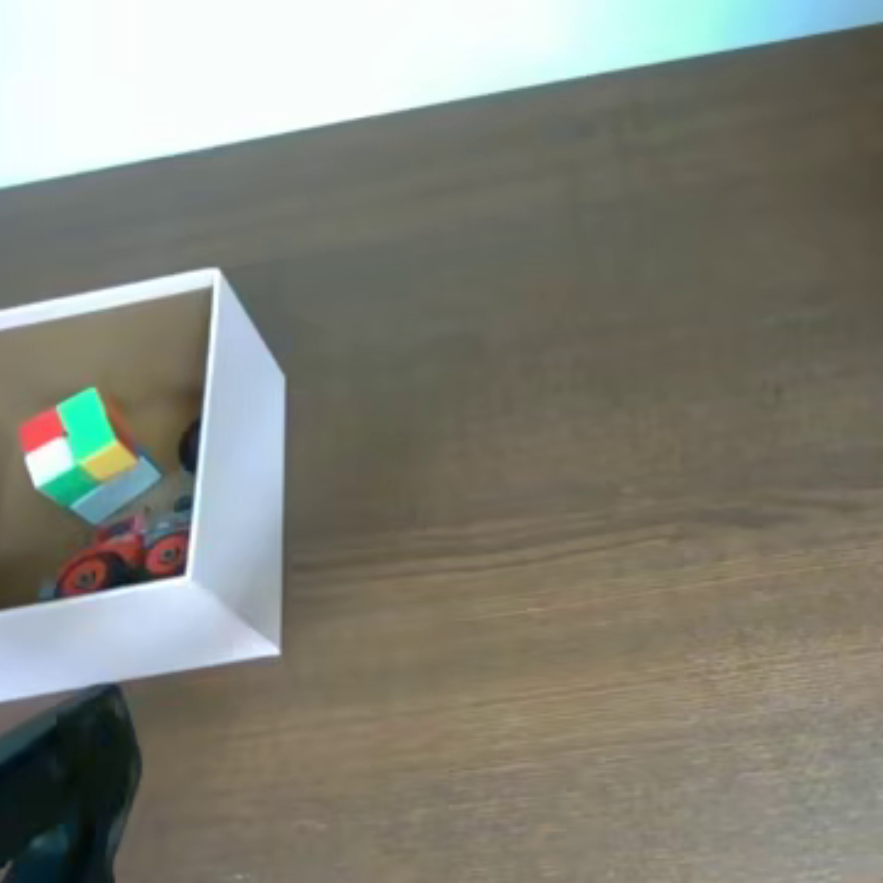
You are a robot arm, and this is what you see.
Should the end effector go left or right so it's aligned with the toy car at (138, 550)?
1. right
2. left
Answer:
2
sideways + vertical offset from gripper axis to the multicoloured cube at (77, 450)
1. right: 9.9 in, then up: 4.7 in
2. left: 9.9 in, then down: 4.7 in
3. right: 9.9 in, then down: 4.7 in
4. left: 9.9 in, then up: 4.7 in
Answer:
2
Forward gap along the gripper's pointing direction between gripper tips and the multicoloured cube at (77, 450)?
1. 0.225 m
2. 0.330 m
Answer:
2
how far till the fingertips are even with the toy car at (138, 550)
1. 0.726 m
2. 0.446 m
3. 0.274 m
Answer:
3
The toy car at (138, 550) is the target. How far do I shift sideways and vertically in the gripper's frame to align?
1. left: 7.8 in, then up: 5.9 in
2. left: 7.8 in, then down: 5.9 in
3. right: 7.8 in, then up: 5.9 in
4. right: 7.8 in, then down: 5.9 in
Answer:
2
